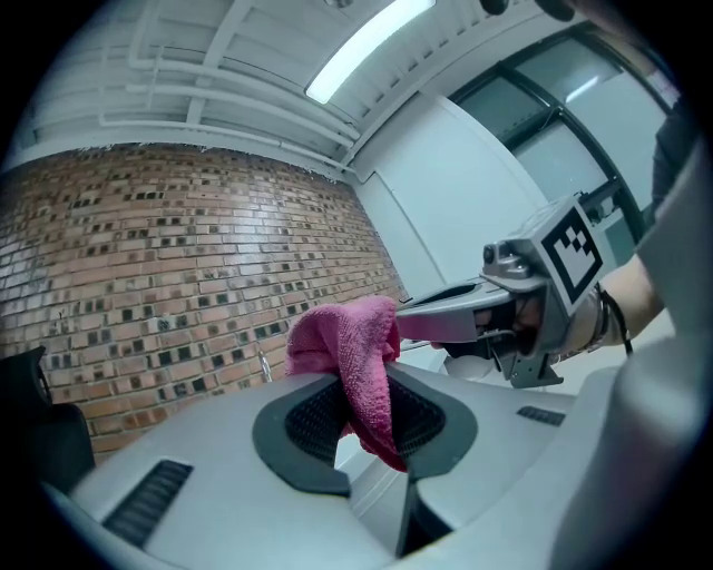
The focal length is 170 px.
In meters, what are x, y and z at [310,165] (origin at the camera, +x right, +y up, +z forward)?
(-0.515, 1.250, 1.538)

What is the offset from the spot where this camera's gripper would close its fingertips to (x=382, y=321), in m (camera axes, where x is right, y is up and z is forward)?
(0.006, 0.031, -0.013)

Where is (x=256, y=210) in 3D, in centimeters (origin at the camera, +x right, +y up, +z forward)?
(-61.4, 43.3, 87.7)

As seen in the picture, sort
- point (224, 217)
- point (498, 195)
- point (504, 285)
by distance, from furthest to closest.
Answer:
1. point (498, 195)
2. point (224, 217)
3. point (504, 285)

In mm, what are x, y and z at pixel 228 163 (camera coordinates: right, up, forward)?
(-905, 836, 848)

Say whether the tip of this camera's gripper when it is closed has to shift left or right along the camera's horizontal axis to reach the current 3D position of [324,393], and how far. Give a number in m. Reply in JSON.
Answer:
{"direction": "left", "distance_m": 0.024}

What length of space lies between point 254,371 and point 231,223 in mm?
739

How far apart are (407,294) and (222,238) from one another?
1544mm

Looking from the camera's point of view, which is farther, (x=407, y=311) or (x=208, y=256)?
(x=208, y=256)

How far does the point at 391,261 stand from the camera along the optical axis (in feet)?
5.659

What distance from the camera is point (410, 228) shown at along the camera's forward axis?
1.557m

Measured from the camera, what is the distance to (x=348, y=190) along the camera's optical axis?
72.08 inches

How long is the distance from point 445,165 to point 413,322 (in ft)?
5.758

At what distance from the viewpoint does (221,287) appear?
0.601 m

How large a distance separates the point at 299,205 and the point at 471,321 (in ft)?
4.341

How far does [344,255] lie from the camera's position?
1.257 m

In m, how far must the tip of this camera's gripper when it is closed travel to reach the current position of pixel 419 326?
0.044

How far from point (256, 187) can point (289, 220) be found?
1.112 ft

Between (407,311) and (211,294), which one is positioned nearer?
(407,311)

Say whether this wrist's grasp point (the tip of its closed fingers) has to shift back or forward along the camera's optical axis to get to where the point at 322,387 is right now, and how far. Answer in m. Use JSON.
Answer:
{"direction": "back", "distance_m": 0.040}

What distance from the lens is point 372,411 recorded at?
0.071 metres

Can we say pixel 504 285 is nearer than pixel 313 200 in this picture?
Yes

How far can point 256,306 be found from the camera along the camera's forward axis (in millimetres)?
680

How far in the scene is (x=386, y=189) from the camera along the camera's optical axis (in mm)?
1672

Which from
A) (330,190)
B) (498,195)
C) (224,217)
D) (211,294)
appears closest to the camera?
(211,294)

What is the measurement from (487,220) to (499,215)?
0.367ft

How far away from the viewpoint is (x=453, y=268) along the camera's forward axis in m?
1.342
